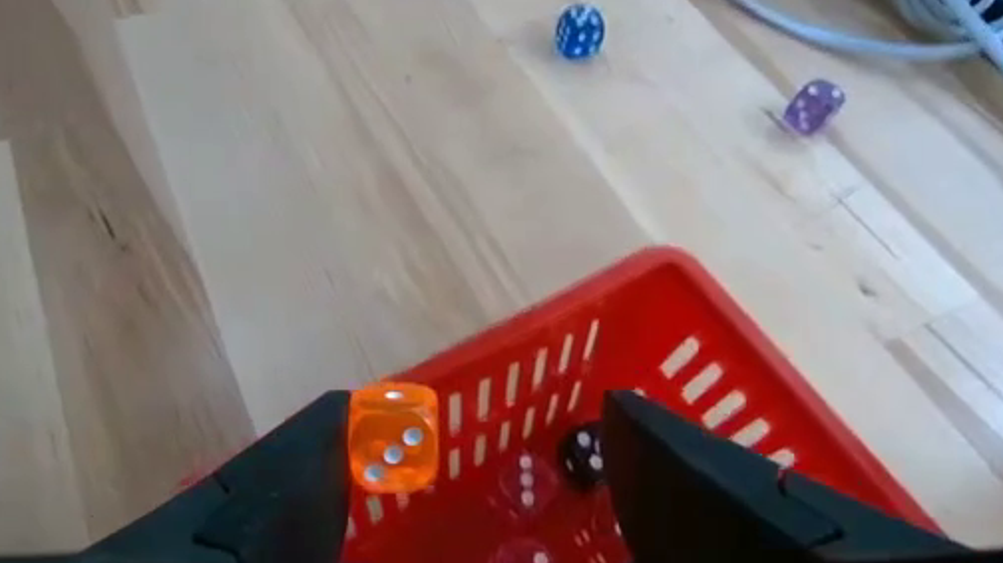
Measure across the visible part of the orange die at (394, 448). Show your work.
True span: about 1.7 cm
Edges: (394, 382), (394, 494)
Span in pixels = 494 - 382 = 112 px
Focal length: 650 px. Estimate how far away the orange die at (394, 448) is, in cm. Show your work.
Depth = focal length * true span / span in pixels = 650 * 1.7 / 112 = 9.9 cm
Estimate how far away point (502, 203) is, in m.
0.212
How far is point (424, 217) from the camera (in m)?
0.207
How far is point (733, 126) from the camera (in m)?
0.235
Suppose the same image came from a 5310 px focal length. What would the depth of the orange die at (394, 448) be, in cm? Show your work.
Depth = focal length * true span / span in pixels = 5310 * 1.7 / 112 = 80.6 cm
